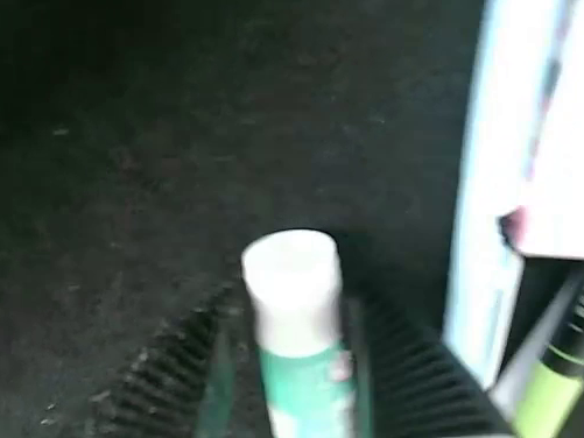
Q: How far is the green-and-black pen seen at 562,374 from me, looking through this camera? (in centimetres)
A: Maybe 12.5 cm.
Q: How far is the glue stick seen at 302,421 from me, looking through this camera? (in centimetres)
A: Maybe 12.7 cm.
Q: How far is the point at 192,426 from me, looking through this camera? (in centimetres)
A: Maybe 8.7 cm.
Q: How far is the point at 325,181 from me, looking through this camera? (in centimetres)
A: Maybe 12.1 cm.
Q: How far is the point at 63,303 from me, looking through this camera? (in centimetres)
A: Maybe 13.9 cm.
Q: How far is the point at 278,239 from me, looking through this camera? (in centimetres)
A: Maybe 12.5 cm.
